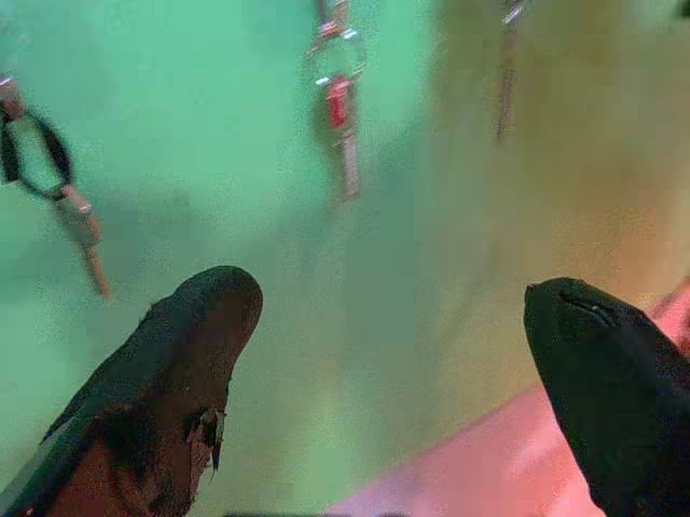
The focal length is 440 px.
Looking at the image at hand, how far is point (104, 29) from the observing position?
124 millimetres

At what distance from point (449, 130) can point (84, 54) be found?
0.467 feet

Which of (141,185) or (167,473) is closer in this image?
(167,473)

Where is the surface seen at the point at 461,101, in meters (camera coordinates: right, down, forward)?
(0.051, -0.069, 0.195)

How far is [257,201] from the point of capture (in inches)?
6.63

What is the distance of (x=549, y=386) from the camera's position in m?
0.08

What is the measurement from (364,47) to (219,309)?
122 mm

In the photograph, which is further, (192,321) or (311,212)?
(311,212)

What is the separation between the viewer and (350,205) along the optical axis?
19.1 cm

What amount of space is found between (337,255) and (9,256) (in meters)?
0.12

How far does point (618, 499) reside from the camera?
0.213 ft

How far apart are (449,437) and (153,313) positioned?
311 mm

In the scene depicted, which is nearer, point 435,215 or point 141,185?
point 141,185

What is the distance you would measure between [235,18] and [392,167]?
3.40 inches

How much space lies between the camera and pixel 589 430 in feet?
0.24

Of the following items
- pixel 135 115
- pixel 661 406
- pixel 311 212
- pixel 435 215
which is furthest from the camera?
pixel 435 215

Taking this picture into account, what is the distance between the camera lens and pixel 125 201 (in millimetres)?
145

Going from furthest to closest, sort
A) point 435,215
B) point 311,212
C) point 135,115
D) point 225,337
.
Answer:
point 435,215, point 311,212, point 135,115, point 225,337

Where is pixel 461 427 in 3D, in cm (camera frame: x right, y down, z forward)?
(8.8, 13.1, 33.9)

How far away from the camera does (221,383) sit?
0.08m

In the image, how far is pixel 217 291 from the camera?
85 mm

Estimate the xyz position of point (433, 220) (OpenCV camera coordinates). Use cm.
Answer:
(4.3, -1.9, 22.1)

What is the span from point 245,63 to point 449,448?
31.6cm
